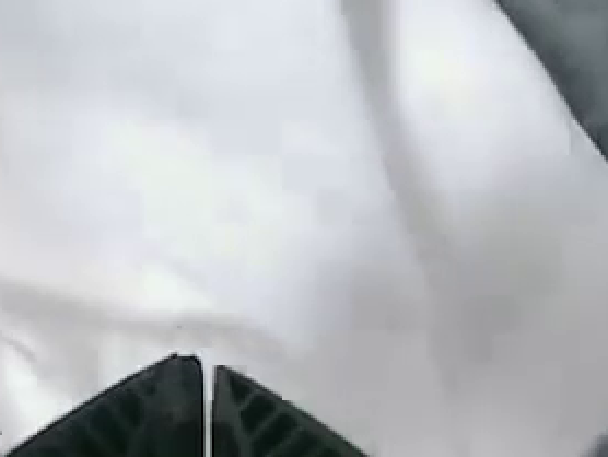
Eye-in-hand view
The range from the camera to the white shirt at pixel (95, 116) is 17.6 cm.
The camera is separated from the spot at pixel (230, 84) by 17.8 cm.
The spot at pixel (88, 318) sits 18.5 cm from the camera.
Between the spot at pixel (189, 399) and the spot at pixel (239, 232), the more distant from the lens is the spot at pixel (239, 232).
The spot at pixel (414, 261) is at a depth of 19.2 cm.
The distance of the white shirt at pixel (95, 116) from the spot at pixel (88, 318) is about 3.8 cm.
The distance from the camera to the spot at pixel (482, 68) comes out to 18.9 cm.
